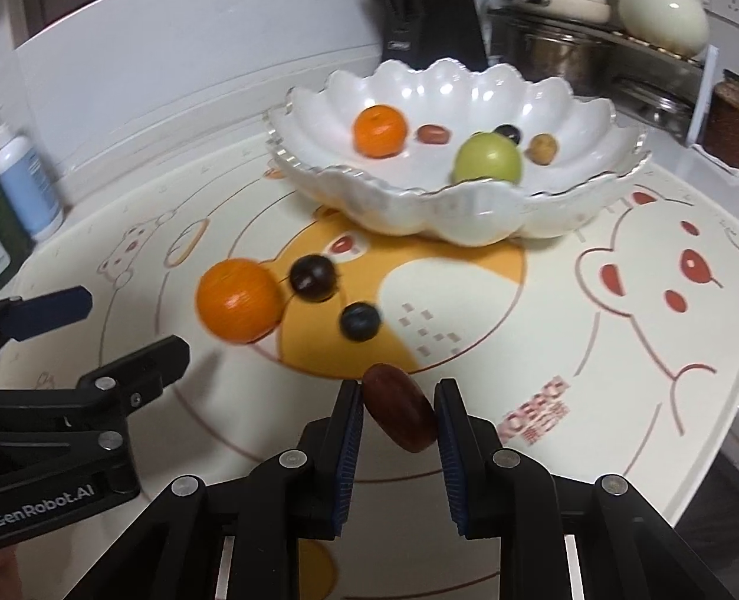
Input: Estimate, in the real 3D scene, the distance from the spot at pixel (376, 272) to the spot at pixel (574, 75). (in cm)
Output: 52.3 centimeters
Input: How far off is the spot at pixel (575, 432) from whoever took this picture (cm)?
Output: 13.6 centimeters
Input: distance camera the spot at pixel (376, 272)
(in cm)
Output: 21.4 centimeters
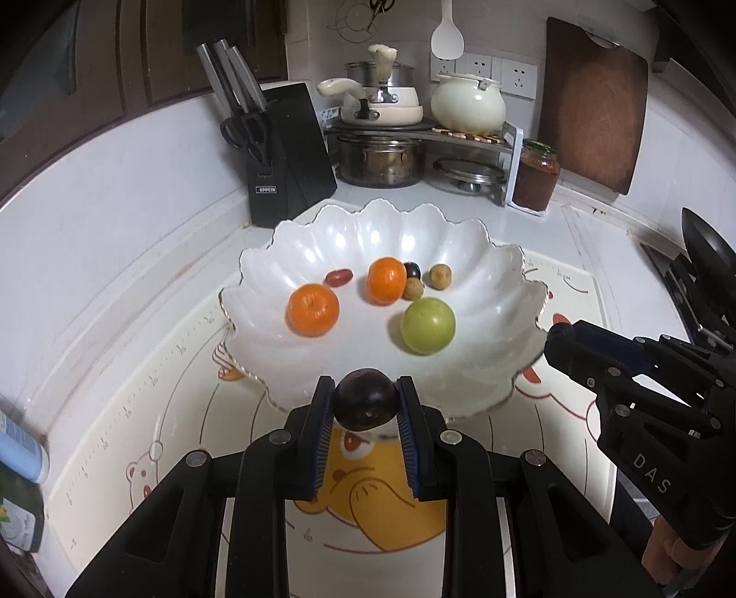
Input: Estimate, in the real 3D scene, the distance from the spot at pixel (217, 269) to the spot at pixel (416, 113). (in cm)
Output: 47.6 centimeters
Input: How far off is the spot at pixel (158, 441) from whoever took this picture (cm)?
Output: 18.8 centimeters
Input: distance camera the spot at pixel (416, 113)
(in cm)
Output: 46.5 centimeters
